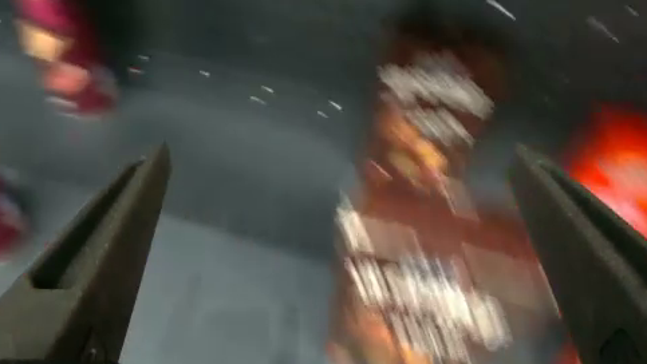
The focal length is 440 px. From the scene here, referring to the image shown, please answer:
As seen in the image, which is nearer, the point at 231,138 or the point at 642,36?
the point at 642,36

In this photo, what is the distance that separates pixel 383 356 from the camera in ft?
0.917

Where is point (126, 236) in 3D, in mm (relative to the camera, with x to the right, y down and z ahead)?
(-42, 11, 91)

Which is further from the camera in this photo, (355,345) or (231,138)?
(231,138)

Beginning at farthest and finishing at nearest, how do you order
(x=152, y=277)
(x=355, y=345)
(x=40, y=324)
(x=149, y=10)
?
(x=149, y=10), (x=152, y=277), (x=355, y=345), (x=40, y=324)

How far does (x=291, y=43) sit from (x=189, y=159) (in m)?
0.148

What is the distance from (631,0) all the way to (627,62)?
51 millimetres

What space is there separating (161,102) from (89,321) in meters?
0.430

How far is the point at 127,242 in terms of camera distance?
0.092 m

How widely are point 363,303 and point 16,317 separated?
0.196 meters

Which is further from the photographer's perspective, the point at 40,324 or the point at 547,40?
the point at 547,40

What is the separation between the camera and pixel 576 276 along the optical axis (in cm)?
9.4

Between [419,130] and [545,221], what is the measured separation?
0.856 ft

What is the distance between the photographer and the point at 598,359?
0.088 metres

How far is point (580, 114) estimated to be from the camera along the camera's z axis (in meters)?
0.381

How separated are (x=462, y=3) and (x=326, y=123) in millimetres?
173

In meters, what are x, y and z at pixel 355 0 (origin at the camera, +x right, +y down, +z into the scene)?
(0.026, -0.150, 0.357)

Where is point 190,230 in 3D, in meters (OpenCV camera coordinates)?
(-0.113, 0.041, 0.370)

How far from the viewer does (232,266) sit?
353 millimetres

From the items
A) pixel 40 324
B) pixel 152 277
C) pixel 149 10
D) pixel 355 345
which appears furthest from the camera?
pixel 149 10

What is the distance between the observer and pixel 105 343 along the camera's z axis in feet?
0.268

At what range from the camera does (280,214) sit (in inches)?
15.31

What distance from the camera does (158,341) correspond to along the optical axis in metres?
0.309
